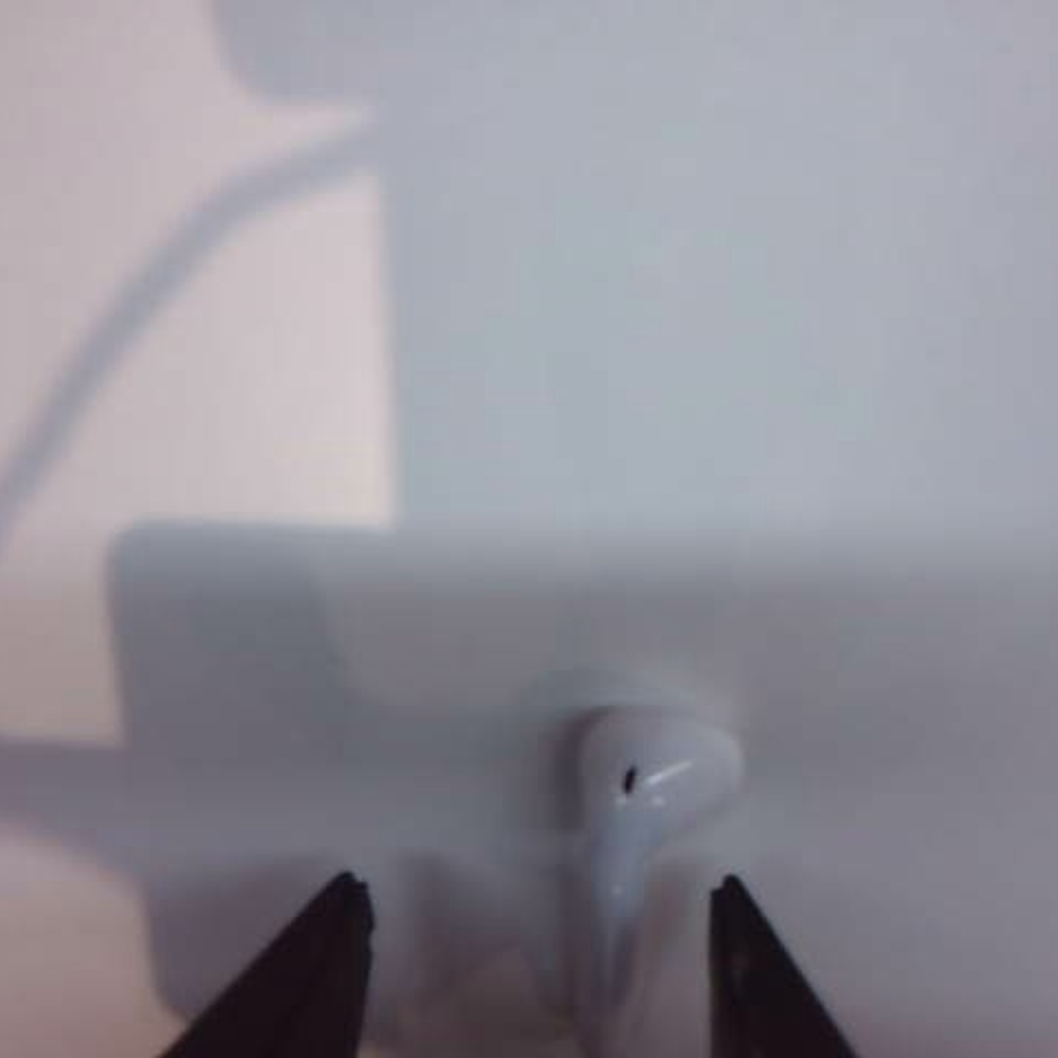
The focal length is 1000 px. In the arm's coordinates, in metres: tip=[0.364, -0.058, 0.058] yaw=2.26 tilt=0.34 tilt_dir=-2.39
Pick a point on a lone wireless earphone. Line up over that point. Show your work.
Lone wireless earphone: pixel (629, 838)
Going straight down, the gripper lands at: (565, 827)
Gap right in the picture: about 0.008 m
Gap up in the picture: about 0.001 m
Picture right, in the arm's axes = (cos(yaw), sin(yaw)) = (cos(2.26), sin(2.26)) = (-0.636, 0.772)
Picture up, in the arm's axes = (-sin(yaw), cos(yaw)) = (-0.772, -0.636)
Move = gap right * picture right + gap up * picture up = 0.008 * (-0.636, 0.772) + 0.001 * (-0.772, -0.636) = (-0.006, 0.006) m
Goal = tip + move = (0.364, -0.058) + (-0.006, 0.006) = (0.358, -0.052) m
Distance to move = sqrt((-0.006)^2 + 0.006^2) = 0.008 m
Lined up before moving (within 0.02 m)? 0.008 < 0.02, so yes
